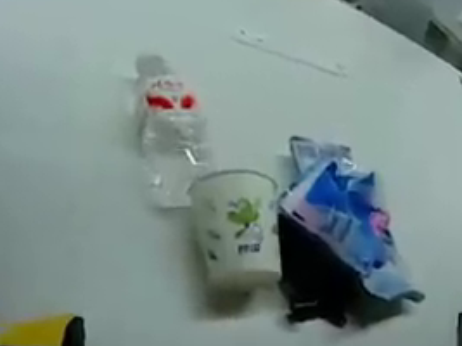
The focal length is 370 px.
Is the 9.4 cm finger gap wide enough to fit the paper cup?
yes
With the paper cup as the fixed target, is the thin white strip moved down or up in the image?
down
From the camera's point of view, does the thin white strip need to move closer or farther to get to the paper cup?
closer
